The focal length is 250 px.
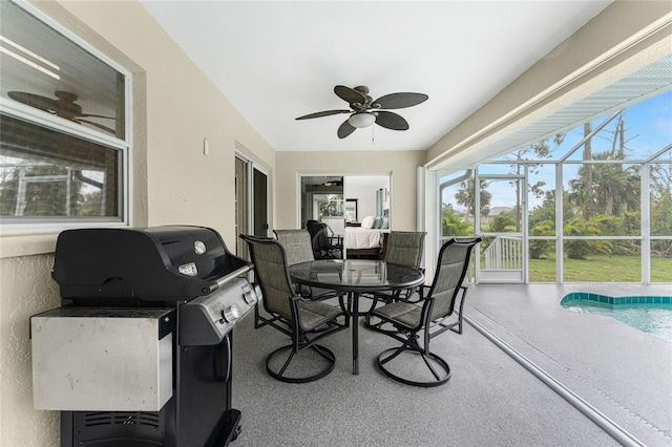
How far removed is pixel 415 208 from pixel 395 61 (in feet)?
10.3

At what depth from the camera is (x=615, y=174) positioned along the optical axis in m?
4.98

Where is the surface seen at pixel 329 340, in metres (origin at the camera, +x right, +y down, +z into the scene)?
(-0.07, 1.16, 2.50)

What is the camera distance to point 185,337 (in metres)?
0.91

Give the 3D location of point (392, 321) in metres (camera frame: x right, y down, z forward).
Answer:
(0.43, 0.76, 1.94)

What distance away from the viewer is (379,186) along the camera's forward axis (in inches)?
362

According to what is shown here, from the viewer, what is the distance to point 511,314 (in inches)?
127

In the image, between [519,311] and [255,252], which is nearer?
[255,252]

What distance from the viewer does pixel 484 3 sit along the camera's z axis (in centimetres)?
154

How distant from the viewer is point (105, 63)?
1.45 metres

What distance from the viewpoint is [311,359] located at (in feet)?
7.06

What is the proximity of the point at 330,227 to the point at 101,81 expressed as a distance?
444 centimetres

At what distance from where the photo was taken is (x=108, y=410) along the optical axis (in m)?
0.84

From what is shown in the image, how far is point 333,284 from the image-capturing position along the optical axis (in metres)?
1.83

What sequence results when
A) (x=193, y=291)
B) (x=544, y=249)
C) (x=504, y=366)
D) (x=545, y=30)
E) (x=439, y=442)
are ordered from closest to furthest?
(x=193, y=291)
(x=439, y=442)
(x=545, y=30)
(x=504, y=366)
(x=544, y=249)

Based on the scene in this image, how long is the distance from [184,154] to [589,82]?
299 cm

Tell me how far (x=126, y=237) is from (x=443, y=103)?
3.17 metres

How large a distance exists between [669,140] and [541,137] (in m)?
3.24

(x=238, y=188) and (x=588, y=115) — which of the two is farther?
(x=238, y=188)

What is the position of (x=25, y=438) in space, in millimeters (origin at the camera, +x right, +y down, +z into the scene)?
(-1197, 828, 974)

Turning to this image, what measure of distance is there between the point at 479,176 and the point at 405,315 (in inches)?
153

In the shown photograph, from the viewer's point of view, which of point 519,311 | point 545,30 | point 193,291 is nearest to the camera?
point 193,291

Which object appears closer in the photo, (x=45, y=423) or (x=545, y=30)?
(x=45, y=423)
